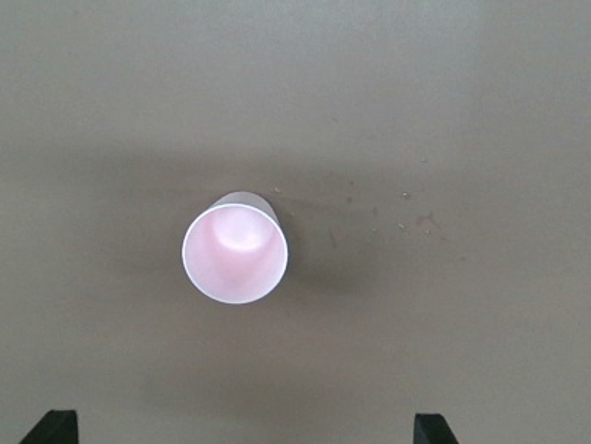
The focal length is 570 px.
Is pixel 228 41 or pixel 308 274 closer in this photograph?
pixel 228 41

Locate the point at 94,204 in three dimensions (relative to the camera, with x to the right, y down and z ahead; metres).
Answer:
(-0.171, -0.015, 0.480)

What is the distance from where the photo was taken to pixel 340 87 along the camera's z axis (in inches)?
18.05

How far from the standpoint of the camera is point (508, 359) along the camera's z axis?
1.749 feet

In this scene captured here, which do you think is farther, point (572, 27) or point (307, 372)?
point (307, 372)

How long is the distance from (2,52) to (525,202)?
44.9 cm

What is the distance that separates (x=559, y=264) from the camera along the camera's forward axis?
0.508m

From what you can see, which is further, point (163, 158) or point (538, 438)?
point (538, 438)

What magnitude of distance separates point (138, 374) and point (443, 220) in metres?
0.310

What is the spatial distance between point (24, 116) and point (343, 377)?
0.361 metres

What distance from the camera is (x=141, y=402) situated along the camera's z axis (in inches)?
21.08

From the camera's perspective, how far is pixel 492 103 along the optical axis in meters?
0.466

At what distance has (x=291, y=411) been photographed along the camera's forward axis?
1.779 feet

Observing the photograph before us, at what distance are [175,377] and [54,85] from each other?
279 millimetres

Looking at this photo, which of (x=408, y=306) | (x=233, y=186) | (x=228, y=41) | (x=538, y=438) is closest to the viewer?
(x=228, y=41)

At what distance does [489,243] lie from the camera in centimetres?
50.0

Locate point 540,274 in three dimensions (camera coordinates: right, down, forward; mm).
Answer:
(218, 47, 510)

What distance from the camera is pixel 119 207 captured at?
48.1 cm

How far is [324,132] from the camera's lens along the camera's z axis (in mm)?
468

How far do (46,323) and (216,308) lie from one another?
155mm

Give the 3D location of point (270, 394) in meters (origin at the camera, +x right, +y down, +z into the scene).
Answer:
(-0.024, 0.163, 0.537)

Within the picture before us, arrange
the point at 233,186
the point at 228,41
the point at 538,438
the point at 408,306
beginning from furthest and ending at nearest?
the point at 538,438
the point at 408,306
the point at 233,186
the point at 228,41

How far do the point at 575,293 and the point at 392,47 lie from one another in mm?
277
